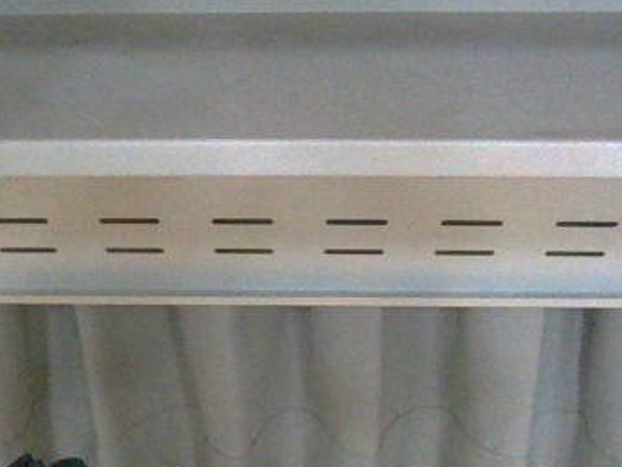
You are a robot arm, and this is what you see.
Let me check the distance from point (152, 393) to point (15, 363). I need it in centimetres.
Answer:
15.4 centimetres.
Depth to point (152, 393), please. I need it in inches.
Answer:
31.1 inches.
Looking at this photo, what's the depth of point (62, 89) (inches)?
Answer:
17.0 inches.
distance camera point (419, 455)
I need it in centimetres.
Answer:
75.2 centimetres.
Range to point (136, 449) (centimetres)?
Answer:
73.5 centimetres.
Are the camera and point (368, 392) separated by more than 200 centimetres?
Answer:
No.
